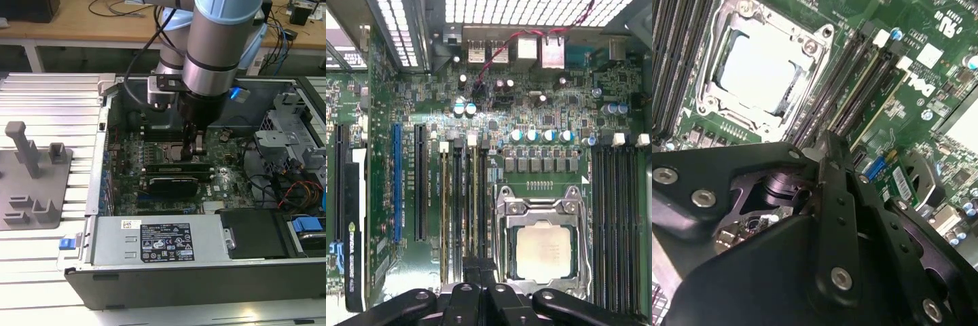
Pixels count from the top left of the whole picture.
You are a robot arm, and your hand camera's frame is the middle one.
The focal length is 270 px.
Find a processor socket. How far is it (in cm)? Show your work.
Position in the image: (540, 245)
Edge pixels: (495, 242), (588, 242)
Apparent span = 588 - 495 = 93 px
True span: about 7.4 cm
Distance from the camera = focal length * true span / apparent span = 270 * 7.4 / 93 = 21.5 cm
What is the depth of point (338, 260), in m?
0.20
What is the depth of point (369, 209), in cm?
14.2
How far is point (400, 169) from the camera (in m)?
0.21
